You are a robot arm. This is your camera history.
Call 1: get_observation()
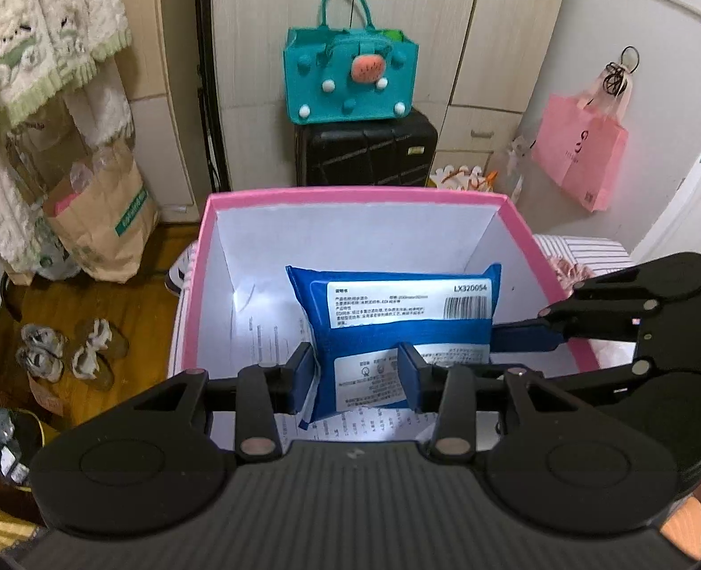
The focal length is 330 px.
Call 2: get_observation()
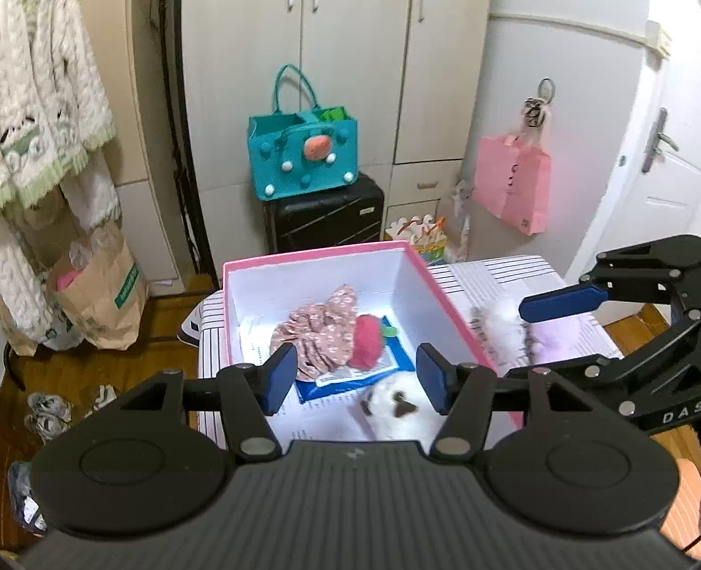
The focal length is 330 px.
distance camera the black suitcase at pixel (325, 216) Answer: approximately 942 millimeters
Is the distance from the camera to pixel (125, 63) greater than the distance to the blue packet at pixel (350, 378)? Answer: yes
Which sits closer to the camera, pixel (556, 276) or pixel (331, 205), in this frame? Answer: pixel (556, 276)
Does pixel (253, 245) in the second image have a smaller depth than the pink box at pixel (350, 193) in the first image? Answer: no
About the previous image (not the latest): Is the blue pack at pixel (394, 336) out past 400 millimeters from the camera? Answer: no
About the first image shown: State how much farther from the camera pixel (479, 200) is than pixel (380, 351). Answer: approximately 57 millimeters
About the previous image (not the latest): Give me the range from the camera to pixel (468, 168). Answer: approximately 1183 millimeters
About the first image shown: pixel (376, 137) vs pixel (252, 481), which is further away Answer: pixel (376, 137)
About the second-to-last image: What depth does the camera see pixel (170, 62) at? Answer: approximately 715 millimeters
